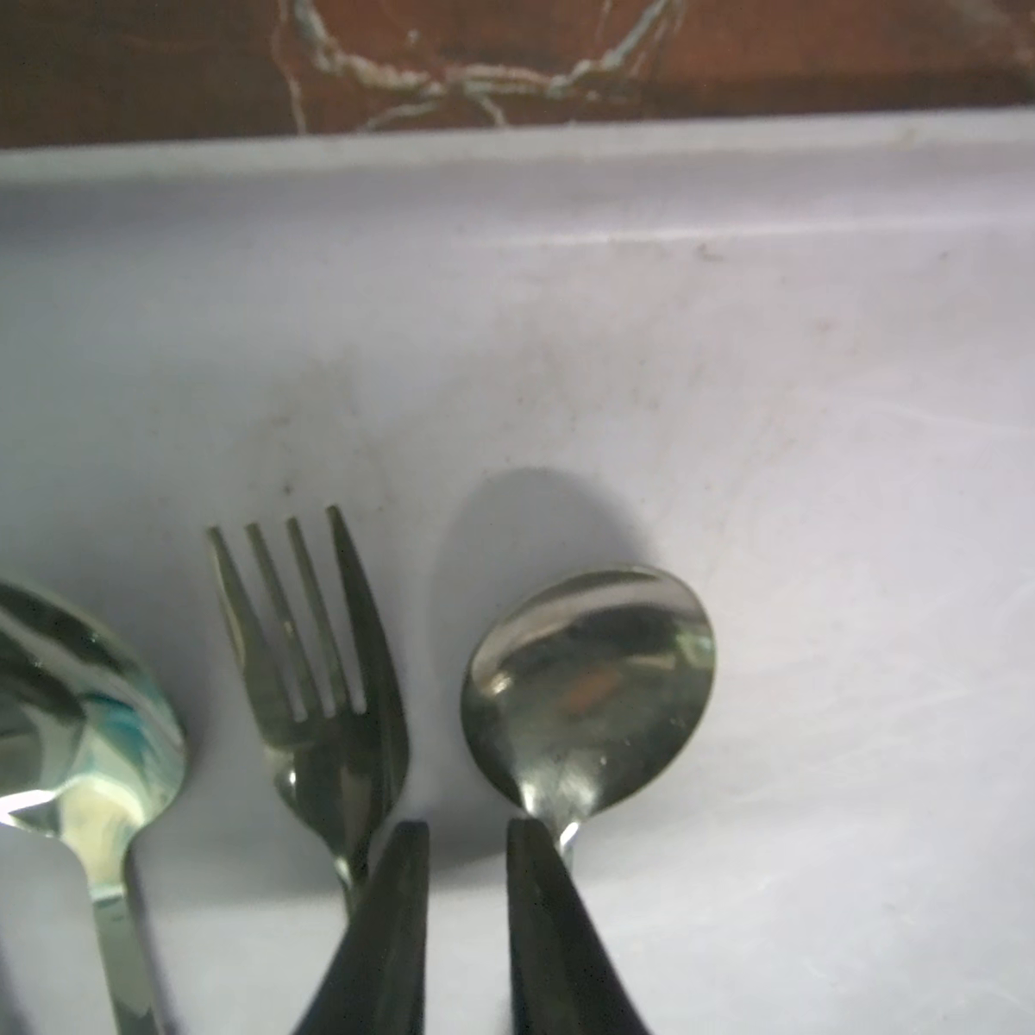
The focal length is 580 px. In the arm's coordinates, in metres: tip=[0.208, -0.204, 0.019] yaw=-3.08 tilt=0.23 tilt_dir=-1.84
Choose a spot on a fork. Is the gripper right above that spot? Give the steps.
Fork: at (334, 756)
Going straight down, the gripper lands at: (464, 822)
Gap right in the picture ≈ -0.020 m
Gap up in the picture ≈ 0.015 m
Picture right, in the arm's axes = (cos(yaw), sin(yaw)) = (cos(-3.08), sin(-3.08)) = (-0.998, -0.062)
Picture up, in the arm's axes = (-sin(yaw), cos(yaw)) = (0.062, -0.998)
Move = gap right × picture right + gap up × picture up = -0.020 × (-0.998, -0.062) + 0.015 × (0.062, -0.998) = (0.021, -0.014) m
Target = tip + move = (0.208, -0.204) + (0.021, -0.014) = (0.229, -0.218) m
Distance to move = √(0.021² + (-0.014)²) = 0.025 m
Lined up (within 0.02 m)? 0.025 ≥ 0.02, so no
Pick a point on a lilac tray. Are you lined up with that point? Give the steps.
Lilac tray: at (805, 358)
Going straight down, the gripper lands at: (464, 822)
Gap right in the picture ≈ 0.050 m
Gap up in the picture ≈ 0.072 m
Picture right, in the arm's axes = (cos(yaw), sin(yaw)) = (cos(-3.08), sin(-3.08)) = (-0.998, -0.062)
Picture up, in the arm's axes = (-sin(yaw), cos(yaw)) = (0.062, -0.998)
Move = gap right × picture right + gap up × picture up = 0.050 × (-0.998, -0.062) + 0.072 × (0.062, -0.998) = (-0.045, -0.075) m
Target = tip + move = (0.208, -0.204) + (-0.045, -0.075) = (0.163, -0.279) m
Distance to move = √((-0.045)² + (-0.075)²) = 0.087 m
Lined up (within 0.02 m)? 0.087 ≥ 0.02, so no
